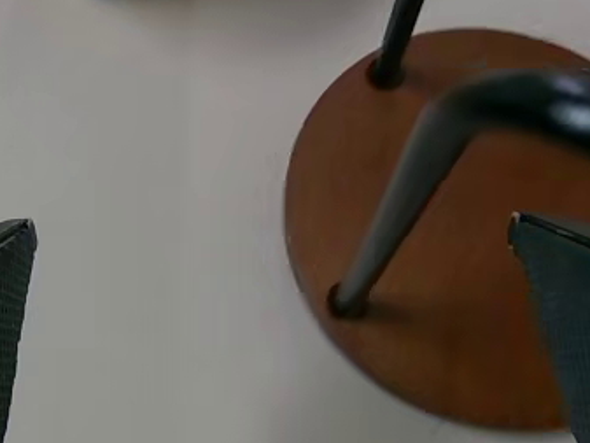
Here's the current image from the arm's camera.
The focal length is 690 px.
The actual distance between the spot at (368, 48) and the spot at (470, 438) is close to 10.8 centimetres.
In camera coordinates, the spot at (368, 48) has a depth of 20.5 centimetres.
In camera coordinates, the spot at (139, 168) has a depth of 18.9 centimetres.
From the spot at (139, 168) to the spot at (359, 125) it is 6.2 centimetres.
